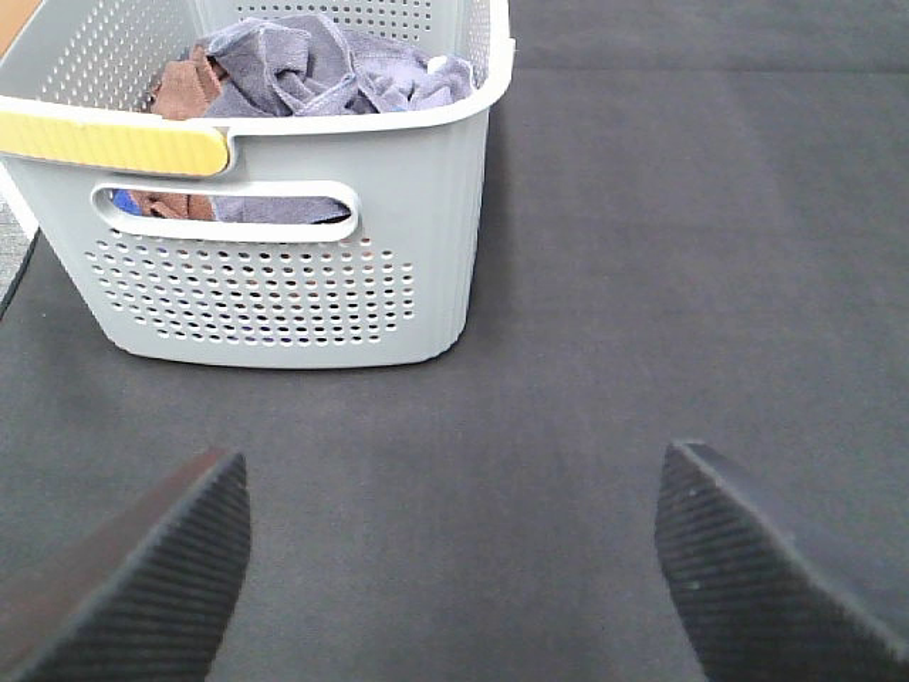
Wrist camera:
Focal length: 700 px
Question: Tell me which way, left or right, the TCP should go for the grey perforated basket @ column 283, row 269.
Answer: Hmm, left.

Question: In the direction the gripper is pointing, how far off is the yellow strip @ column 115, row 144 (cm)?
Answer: Around 19.4 centimetres to go.

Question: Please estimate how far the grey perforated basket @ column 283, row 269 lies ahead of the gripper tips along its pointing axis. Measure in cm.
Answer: Roughly 24.1 centimetres.

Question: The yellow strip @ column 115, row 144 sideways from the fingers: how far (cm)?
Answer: 13.4 centimetres to the left, roughly.

